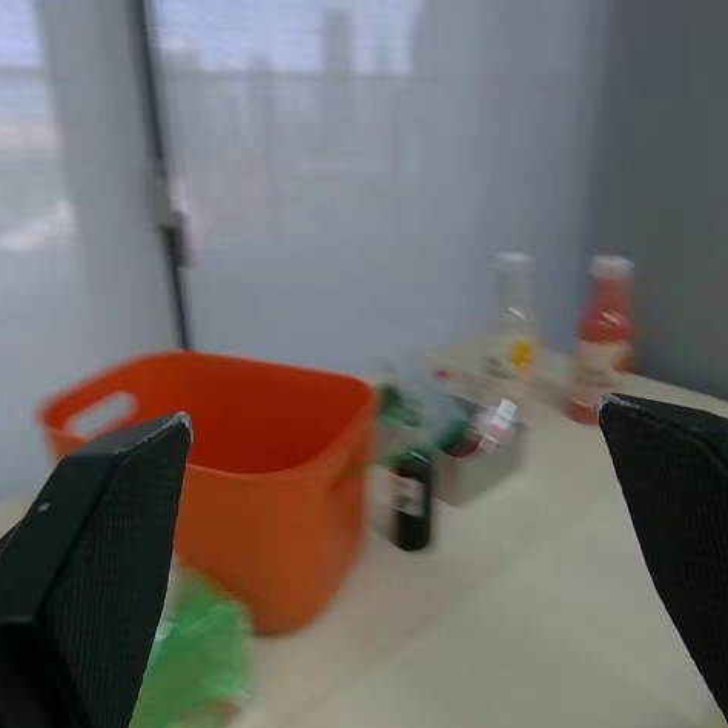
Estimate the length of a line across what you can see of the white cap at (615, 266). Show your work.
Physical size: about 4.8 cm
Edge pixels: (590, 266), (633, 266)
Apparent size = 633 - 590 = 43 px
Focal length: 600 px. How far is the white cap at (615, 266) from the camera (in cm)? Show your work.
Distance = focal length * physical size / apparent size = 600 * 4.8 / 43 = 67.0 cm
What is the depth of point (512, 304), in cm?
71.3
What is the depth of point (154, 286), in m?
0.795
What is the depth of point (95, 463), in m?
0.074
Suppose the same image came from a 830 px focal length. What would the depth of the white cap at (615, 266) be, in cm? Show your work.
Distance = focal length * physical size / apparent size = 830 * 4.8 / 43 = 92.7 cm
